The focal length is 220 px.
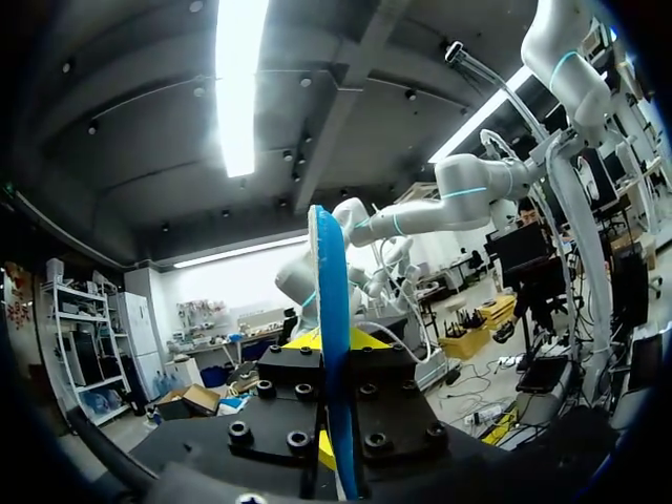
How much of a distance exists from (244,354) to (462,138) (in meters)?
5.24

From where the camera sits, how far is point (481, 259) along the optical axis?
576.5 cm

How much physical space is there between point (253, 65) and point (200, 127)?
1677 millimetres

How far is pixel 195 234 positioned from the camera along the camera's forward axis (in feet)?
13.14

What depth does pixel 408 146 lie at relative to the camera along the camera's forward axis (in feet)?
13.10

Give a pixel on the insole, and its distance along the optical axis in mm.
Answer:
(330,272), 86 mm

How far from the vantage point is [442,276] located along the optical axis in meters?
5.62

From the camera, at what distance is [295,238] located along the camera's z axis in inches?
194.63

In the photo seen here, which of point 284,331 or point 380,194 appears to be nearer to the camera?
point 284,331

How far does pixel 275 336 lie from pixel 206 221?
2.80m

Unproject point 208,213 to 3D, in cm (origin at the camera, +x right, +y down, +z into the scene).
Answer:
(-266.4, -66.9, 398.1)

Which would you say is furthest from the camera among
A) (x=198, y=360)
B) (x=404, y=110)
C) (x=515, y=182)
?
(x=198, y=360)

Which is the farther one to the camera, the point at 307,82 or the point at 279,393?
the point at 307,82

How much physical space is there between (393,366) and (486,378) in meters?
1.86

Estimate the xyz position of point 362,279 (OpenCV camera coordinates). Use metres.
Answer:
(0.163, 0.223, 1.455)

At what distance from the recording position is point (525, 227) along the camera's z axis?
0.97m

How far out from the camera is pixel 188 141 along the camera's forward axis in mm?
2238

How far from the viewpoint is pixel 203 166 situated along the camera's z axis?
2805 mm
